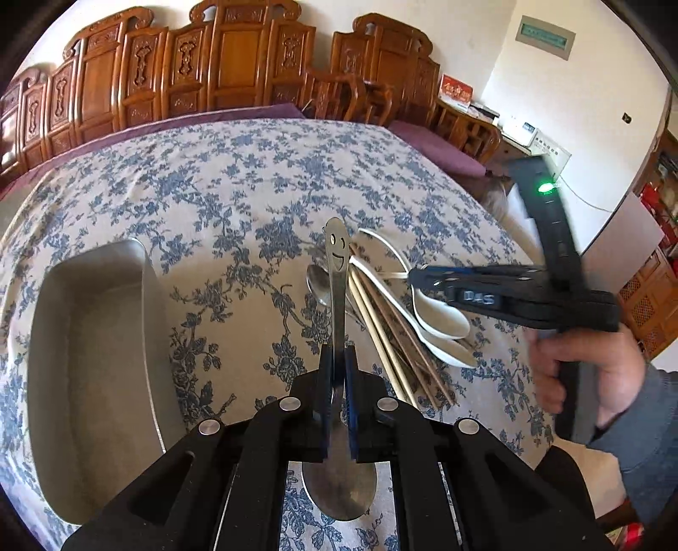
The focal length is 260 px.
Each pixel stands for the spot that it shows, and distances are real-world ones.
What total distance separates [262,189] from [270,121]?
0.337 metres

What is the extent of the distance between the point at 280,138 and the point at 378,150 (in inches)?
8.46

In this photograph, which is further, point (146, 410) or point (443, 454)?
point (146, 410)

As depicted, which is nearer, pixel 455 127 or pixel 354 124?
pixel 354 124

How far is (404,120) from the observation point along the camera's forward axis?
1.272 meters

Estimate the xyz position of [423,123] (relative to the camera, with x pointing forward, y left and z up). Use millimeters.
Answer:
(1316, -524, 1021)

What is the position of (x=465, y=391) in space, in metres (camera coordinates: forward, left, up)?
(0.206, -0.117, -0.095)

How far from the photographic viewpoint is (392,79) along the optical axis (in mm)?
1085

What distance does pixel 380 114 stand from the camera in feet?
2.417

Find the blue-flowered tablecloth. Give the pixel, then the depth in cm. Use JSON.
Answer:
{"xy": [237, 203], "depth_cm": 29.8}

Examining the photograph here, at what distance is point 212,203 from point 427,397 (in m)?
0.320

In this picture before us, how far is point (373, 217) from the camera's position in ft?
1.106

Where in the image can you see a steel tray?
(91,339)

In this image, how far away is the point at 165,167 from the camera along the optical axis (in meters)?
0.329

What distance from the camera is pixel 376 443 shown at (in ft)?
0.220

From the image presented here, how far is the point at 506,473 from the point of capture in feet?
0.148

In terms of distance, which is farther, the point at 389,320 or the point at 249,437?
the point at 389,320

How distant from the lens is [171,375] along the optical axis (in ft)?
0.512

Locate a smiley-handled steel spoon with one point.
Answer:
[337,271]

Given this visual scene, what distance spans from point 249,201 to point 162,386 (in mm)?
246
